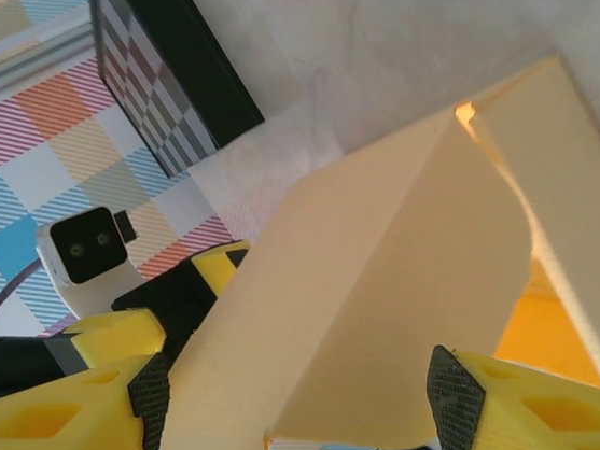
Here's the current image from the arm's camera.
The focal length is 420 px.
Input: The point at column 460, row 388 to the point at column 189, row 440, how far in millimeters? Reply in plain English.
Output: From the point at column 460, row 388 to the point at column 189, row 440 it is 92 mm.
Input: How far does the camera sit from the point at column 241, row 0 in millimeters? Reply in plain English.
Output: The image puts the point at column 241, row 0 at a depth of 256 mm.
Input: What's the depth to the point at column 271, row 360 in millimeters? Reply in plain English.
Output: The z-distance from the camera to the point at column 271, row 360 is 119 mm.
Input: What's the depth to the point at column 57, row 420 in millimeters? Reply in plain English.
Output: In this image, the depth of the point at column 57, row 420 is roughly 71 mm.
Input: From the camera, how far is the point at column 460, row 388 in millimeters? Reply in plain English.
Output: The distance from the camera to the point at column 460, row 388 is 78 mm.
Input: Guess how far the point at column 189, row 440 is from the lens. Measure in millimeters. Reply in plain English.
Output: The point at column 189, row 440 is at a depth of 132 mm.
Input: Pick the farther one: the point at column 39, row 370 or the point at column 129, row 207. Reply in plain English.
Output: Checking the point at column 39, row 370 against the point at column 129, row 207, the farther from the camera turns out to be the point at column 129, row 207.
